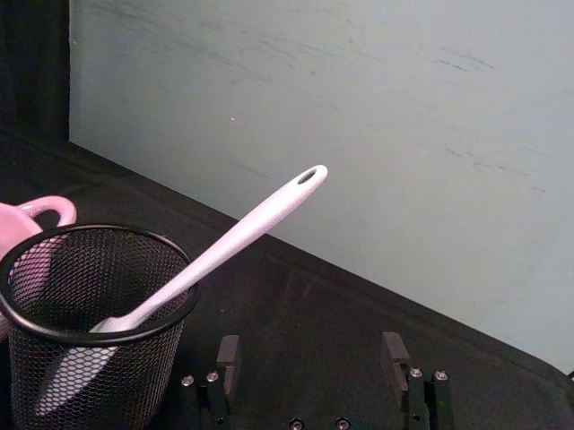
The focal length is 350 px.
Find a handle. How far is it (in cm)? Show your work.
Position in the image: (296, 192)
Opposite edges: (130, 322), (326, 168)
Size in the image = sqrt((326 - 130)^2 + (322 - 168)^2) = 249 px
Real size ≈ 13.3 cm
Distance from the camera = focal length * real size / size in the image = 350 * 13.3 / 249 = 18.7 cm
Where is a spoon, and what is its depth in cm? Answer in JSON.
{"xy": [73, 376], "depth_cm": 15.1}
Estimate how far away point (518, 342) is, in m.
0.72
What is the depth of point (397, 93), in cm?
62.5
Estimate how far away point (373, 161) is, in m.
0.68
